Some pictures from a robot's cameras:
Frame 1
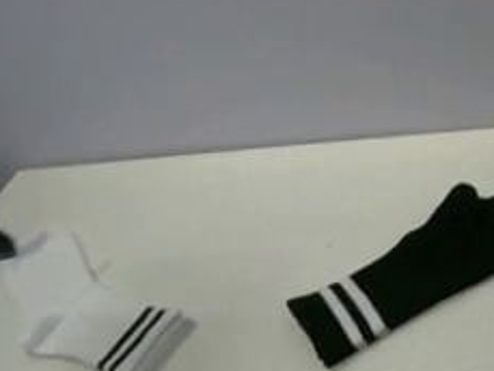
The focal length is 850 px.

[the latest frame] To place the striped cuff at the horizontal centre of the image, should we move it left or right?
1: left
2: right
1: left
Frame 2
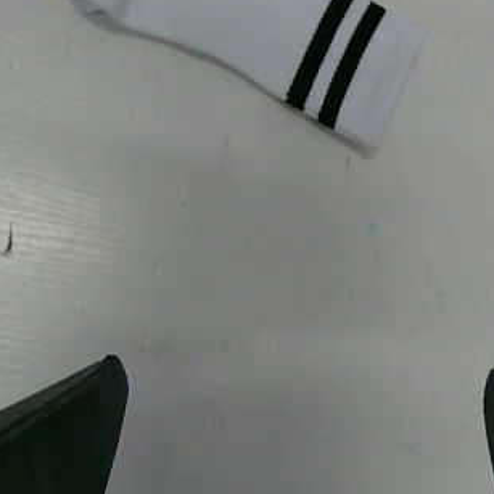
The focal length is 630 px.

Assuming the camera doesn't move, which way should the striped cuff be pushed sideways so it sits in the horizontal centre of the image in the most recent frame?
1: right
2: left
2: left
